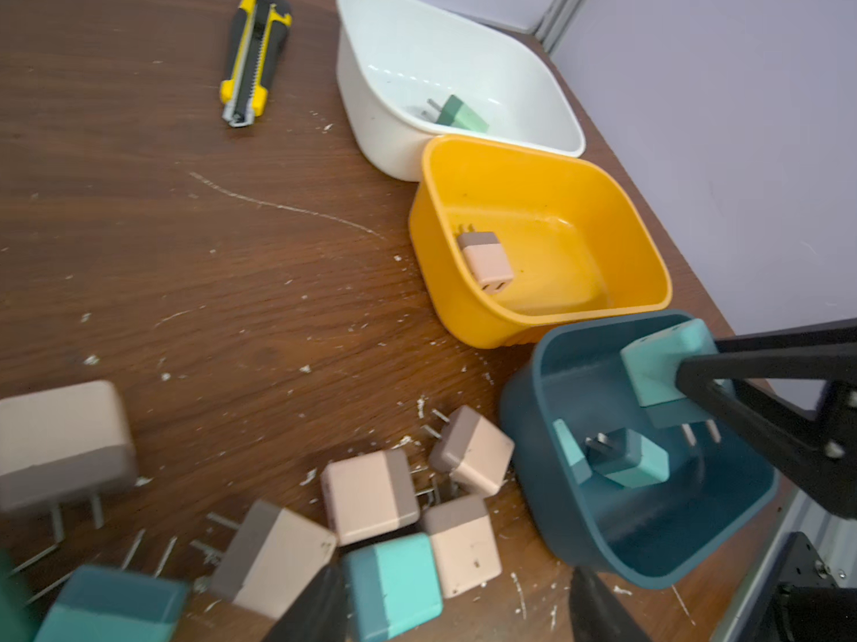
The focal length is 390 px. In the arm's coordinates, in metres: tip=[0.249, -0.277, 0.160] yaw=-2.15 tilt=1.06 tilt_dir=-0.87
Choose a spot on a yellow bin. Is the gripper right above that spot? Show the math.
Yellow bin: pixel (556, 209)
Where the gripper would land: (330, 583)
Gap right in the picture ≈ 0.190 m
Gap up in the picture ≈ 0.337 m
Picture right, in the arm's axes = (cos(yaw), sin(yaw)) = (cos(-2.15), sin(-2.15)) = (-0.547, -0.837)
Picture up, in the arm's axes = (-sin(yaw), cos(yaw)) = (0.837, -0.547)
Move = gap right × picture right + gap up × picture up = 0.190 × (-0.547, -0.837) + 0.337 × (0.837, -0.547) = (0.178, -0.343) m
Target = tip + move = (0.249, -0.277) + (0.178, -0.343) = (0.427, -0.620) m
Length of the move = √(0.178² + (-0.343)²) = 0.386 m
Lined up (within 0.02 m)? 0.386 ≥ 0.02, so no
